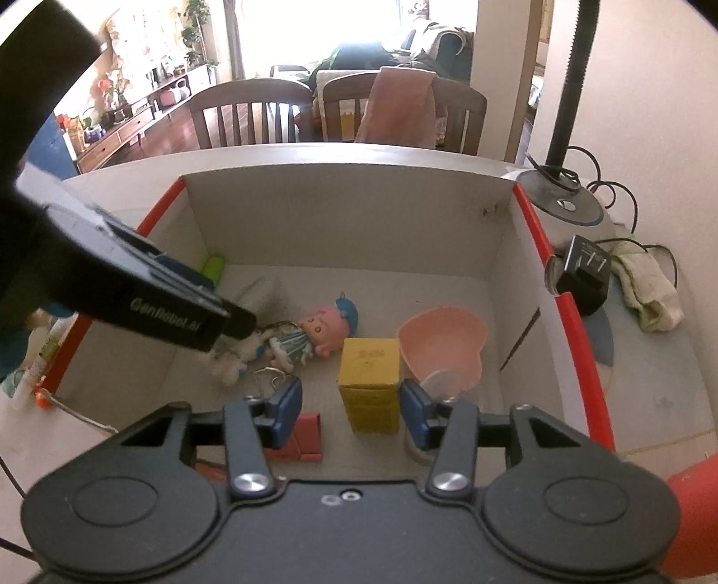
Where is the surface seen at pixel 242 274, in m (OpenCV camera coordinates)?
(-0.111, -0.017, 0.309)

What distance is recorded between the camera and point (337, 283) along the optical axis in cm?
30.1

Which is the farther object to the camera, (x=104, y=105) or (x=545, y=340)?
(x=104, y=105)

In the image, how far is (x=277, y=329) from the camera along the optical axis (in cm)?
24.7

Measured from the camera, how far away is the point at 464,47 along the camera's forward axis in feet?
4.67

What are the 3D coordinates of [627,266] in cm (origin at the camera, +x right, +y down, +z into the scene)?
(30.5, -3.2, 29.3)

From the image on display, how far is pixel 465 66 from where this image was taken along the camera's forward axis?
4.923ft

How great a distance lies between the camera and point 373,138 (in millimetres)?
885

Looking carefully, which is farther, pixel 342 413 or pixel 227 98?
pixel 227 98

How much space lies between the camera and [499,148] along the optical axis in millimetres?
1867

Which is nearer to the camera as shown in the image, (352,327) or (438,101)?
(352,327)

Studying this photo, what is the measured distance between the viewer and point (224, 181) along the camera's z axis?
25.1 centimetres

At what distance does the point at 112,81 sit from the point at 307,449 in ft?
12.16

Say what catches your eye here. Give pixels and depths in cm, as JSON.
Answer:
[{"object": "yellow block", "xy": [370, 383], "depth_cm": 15.8}]

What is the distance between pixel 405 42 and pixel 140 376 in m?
3.49

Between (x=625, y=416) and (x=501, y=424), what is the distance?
0.770 feet

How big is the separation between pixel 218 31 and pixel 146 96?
1.65 m

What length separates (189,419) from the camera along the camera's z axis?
0.254 feet
